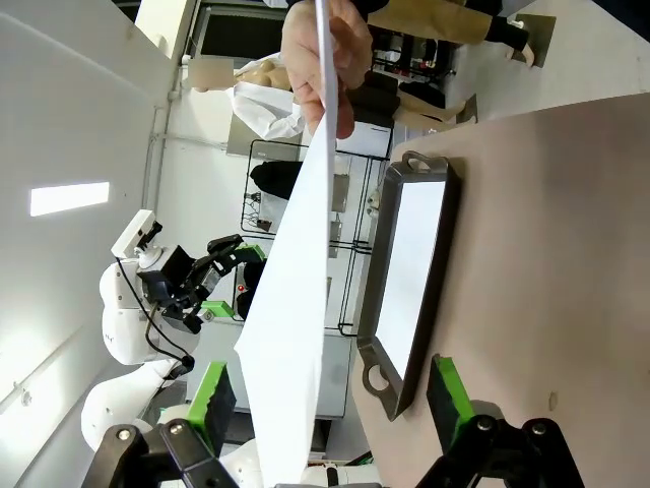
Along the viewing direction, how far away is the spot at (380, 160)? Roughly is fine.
Around 436 cm.
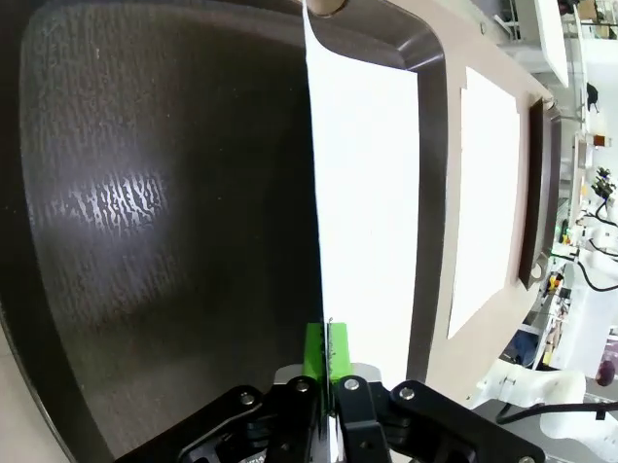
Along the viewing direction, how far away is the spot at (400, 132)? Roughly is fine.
Around 24 cm.
